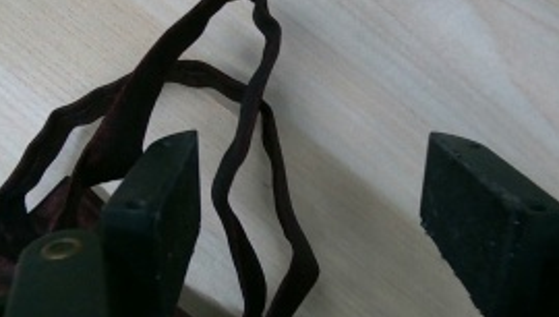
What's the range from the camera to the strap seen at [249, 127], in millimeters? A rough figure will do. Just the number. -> 146
